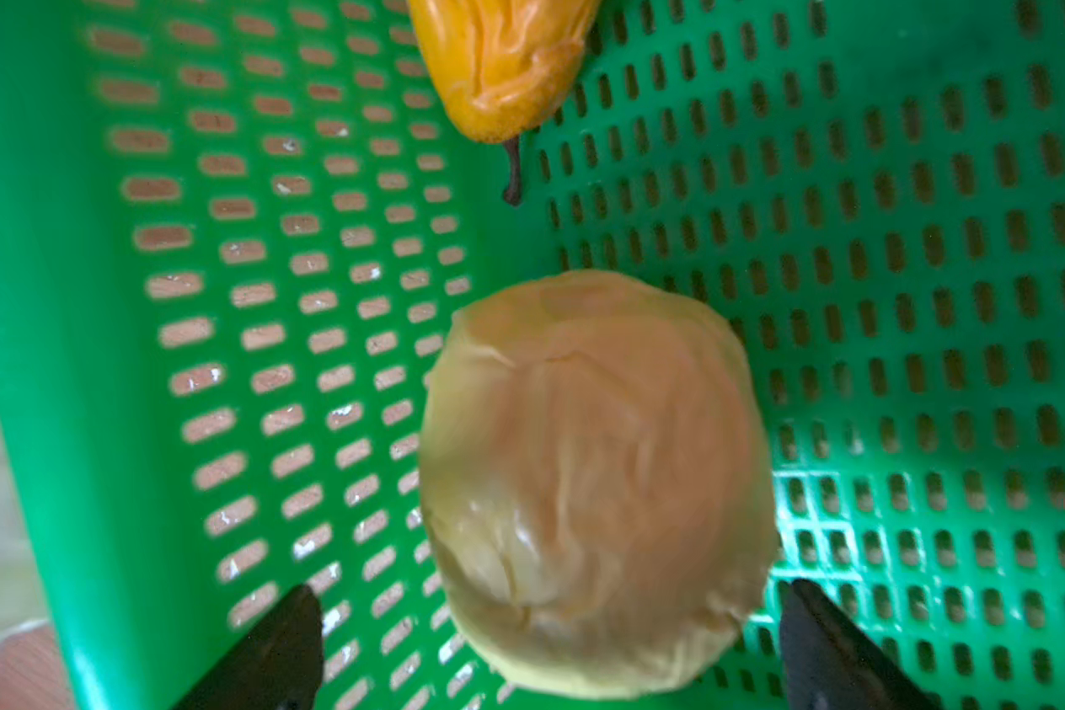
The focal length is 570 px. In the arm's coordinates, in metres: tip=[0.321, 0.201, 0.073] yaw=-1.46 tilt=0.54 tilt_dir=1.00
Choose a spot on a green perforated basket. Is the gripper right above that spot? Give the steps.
Green perforated basket: at (972, 111)
Where the gripper would land: (559, 610)
Offset right in the picture ≈ 0.061 m
Offset up in the picture ≈ 0.081 m
Picture right, in the arm's axes = (cos(yaw), sin(yaw)) = (cos(-1.46), sin(-1.46)) = (0.111, -0.994)
Picture up, in the arm's axes = (-sin(yaw), cos(yaw)) = (0.994, 0.111)
Move = offset right × picture right + offset up × picture up = 0.061 × (0.111, -0.994) + 0.081 × (0.994, 0.111) = (0.087, -0.052) m
New position = tip + move = (0.321, 0.201) + (0.087, -0.052) = (0.408, 0.149) m
Distance to move = √(0.087² + (-0.052)²) = 0.101 m
Lined up (within 0.02 m)? 0.101 ≥ 0.02, so no
